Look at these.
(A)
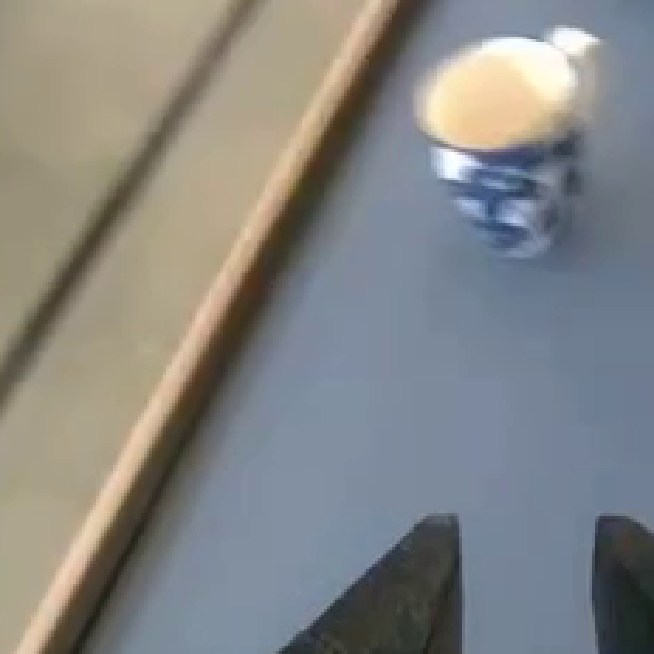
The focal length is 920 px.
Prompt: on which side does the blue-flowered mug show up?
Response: Right

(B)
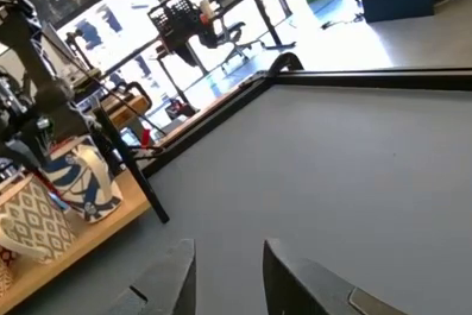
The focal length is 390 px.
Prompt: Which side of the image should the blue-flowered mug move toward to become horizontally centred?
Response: Right

